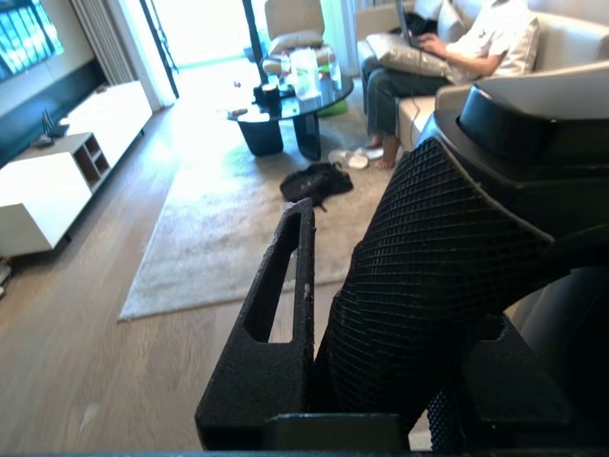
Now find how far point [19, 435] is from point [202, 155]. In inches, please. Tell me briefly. The vector from point [202, 155] to point [19, 435] has a length of 82 inches.
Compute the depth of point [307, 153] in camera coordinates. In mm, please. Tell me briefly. The range from the camera to point [307, 153] is 2765 millimeters.
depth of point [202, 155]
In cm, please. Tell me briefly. The camera is separated from point [202, 155] by 311 centimeters.
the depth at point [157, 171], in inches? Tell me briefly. From the lens, point [157, 171] is about 118 inches away.
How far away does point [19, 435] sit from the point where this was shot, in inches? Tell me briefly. From the lens, point [19, 435] is about 57 inches away.
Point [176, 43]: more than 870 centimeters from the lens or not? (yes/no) No.
